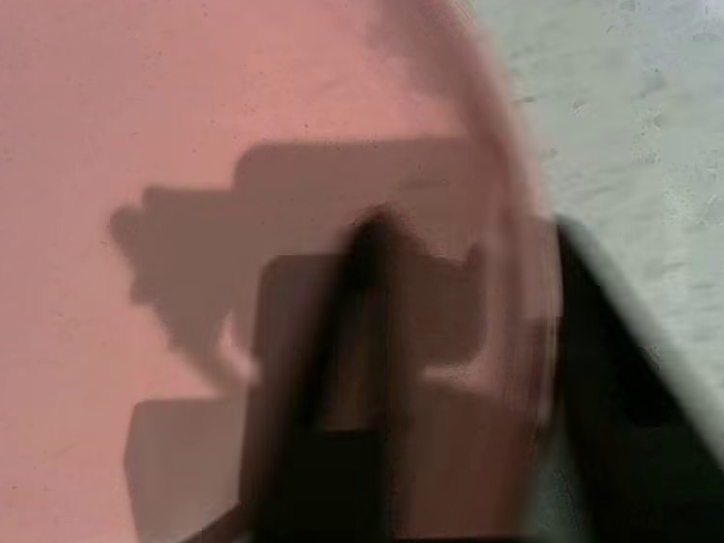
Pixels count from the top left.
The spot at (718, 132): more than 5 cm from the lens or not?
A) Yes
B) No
A
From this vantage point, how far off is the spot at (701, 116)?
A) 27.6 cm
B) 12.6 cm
B
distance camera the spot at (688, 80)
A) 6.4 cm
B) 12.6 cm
B
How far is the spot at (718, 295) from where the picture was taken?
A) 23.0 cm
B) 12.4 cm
B
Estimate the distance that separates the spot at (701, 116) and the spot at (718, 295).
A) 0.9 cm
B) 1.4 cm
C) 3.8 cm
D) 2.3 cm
C
